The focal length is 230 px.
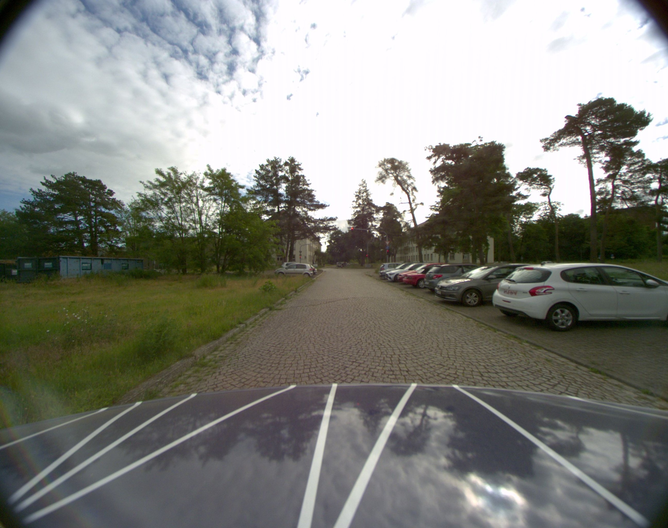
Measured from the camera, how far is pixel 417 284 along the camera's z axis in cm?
1386

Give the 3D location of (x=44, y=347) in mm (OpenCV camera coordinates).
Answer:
(-4804, 1338, 3870)

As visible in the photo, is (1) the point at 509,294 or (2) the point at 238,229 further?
(2) the point at 238,229

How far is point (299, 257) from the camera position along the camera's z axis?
7190 centimetres

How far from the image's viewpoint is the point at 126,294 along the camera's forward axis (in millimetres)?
11900

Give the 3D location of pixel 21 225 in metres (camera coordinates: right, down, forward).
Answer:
(-60.45, -7.78, 45.11)

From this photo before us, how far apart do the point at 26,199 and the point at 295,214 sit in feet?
143

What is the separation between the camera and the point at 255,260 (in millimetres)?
20431

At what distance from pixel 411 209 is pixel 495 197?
15600mm

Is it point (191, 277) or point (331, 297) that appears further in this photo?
point (191, 277)

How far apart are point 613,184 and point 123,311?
67.9m

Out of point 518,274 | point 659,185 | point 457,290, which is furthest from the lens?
point 659,185

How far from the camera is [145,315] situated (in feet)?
24.0

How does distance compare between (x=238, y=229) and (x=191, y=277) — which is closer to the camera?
(x=191, y=277)

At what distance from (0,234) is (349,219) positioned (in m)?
71.4

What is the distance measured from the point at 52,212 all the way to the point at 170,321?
55.8 meters

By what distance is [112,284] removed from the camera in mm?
13097

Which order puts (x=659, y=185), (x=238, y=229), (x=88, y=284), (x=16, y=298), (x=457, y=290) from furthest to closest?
(x=659, y=185)
(x=238, y=229)
(x=88, y=284)
(x=16, y=298)
(x=457, y=290)

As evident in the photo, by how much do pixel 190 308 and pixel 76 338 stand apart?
4.00 metres

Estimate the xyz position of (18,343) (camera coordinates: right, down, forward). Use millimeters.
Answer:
(-6288, 1515, 4660)

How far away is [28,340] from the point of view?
15.7ft

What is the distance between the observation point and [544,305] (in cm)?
515

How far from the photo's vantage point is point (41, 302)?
9.70 metres
